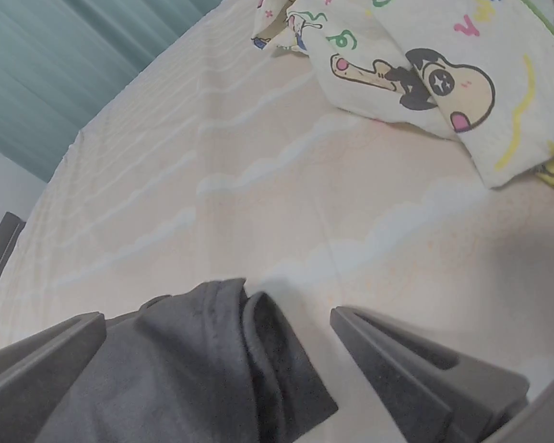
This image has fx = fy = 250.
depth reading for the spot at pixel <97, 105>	50.4 inches.
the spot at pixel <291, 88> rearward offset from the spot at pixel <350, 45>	2.6 inches.
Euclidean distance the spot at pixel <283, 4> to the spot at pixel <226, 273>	8.8 inches.
